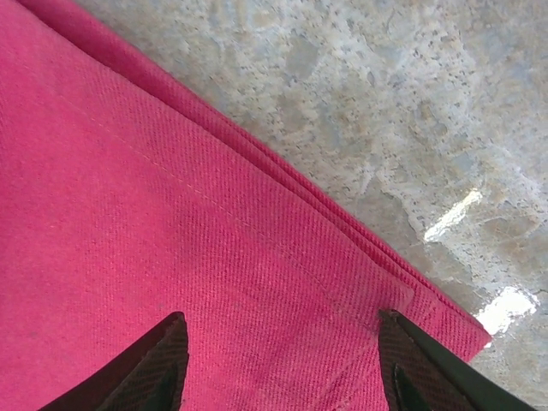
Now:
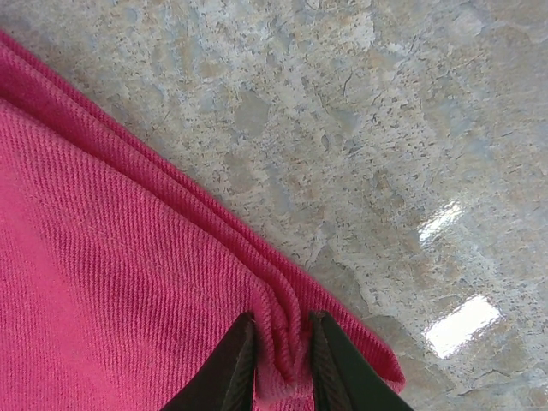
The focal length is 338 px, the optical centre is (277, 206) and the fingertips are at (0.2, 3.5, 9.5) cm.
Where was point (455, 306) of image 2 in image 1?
[500, 229]
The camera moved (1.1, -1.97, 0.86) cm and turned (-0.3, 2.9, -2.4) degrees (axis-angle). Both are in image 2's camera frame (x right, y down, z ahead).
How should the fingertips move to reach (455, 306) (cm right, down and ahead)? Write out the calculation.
In image 1: (500, 229)
Lens distortion: small
Corrected for the turn = (500, 229) rotated by (0.3, -2.9, 2.4) degrees = (475, 235)
Disparity in y = 235 - 306 = -71 px
Pixels from centre = 235 - 206 = 29 px
Depth = (focal length * move down - pixels from centre * move ahead) / disparity = (338 * (-1.97) - 29 * 0.86) / (-71) = (-665.86 - 24.94) / (-71) = -690.8 / (-71) = 9.7 cm
Right of the camera = (x - centre x) * depth / focal length = (455 - 277) * 9.7 / 338 = 5.1 cm
Down from the camera = (y - centre y) * depth / focal length = (306 - 206) * 9.7 / 338 = 2.9 cm
Offset = (right, down, depth) - fingertips = (5.1, 2.9, 9.7) - (0.2, 3.5, 9.5) = (4.9, -0.6, 0.2) cm
Between the fingers? maybe
